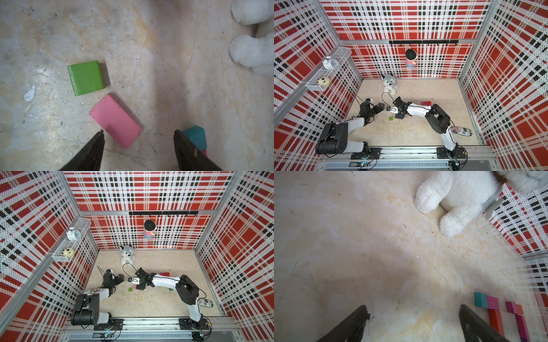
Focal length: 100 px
gap fingertips the red-orange block near (496, 320) = 26 cm
